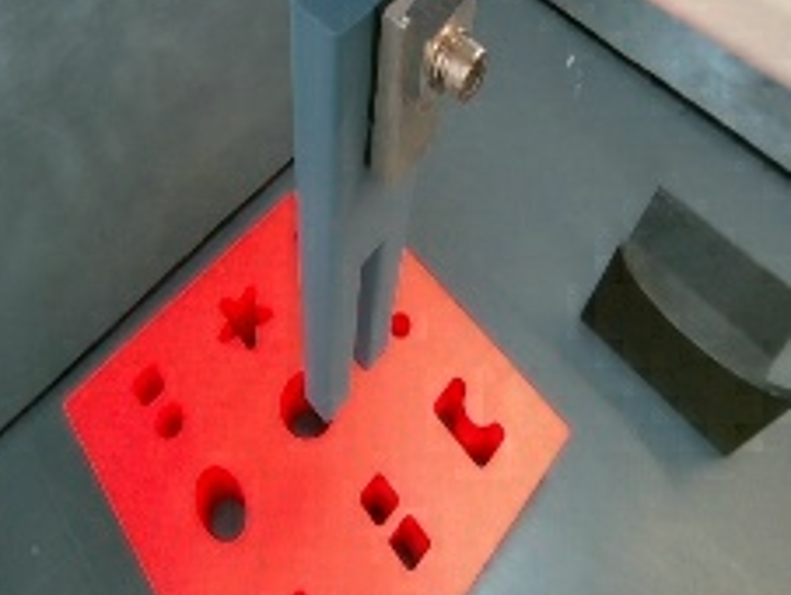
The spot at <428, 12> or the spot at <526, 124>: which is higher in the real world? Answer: the spot at <428, 12>
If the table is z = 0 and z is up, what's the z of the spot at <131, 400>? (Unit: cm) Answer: around 5.0 centimetres
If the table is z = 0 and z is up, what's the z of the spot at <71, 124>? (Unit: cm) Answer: around 11.0 centimetres
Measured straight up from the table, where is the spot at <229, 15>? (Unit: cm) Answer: around 10.5 centimetres
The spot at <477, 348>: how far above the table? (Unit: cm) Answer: around 5.0 centimetres
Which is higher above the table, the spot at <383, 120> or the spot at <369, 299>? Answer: the spot at <383, 120>
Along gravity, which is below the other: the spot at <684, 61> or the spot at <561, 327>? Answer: the spot at <561, 327>
